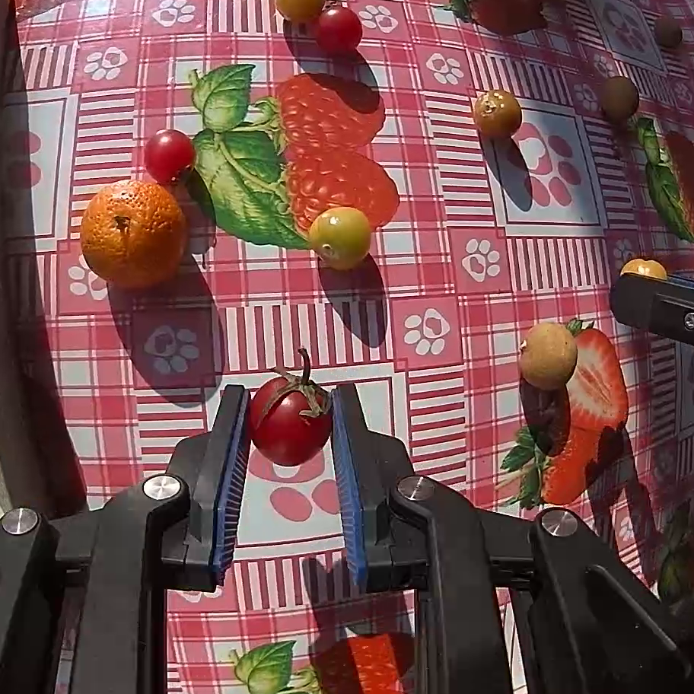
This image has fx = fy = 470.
**If I nudge the red tomato near (288,411) closer to the cherry tomato near (170,150), which way does it travel in the photo, left or right?**
left

**For the red tomato near (288,411) and the yellow-green tomato near (339,236) to be equally far from the camera by moving only the yellow-green tomato near (339,236), should the yellow-green tomato near (339,236) go toward the camera or away from the camera?**
toward the camera

**In OpenGL-style texture coordinates with v = 0 at the bottom of the image, which has the smaller v, the cherry tomato near (170,150) or the red tomato near (288,411)?**
the red tomato

**If a strip of tape covers one side edge of the picture far enough to hide the cherry tomato near (170,150) but not the red tomato near (288,411), which edge is it on: left or right?**
left

**Moving the yellow-green tomato near (339,236) and the red tomato near (288,411) only sideways so that one eclipses the other as seen from the camera, which does the eclipsing, the yellow-green tomato near (339,236) or the red tomato near (288,411)?**
the red tomato

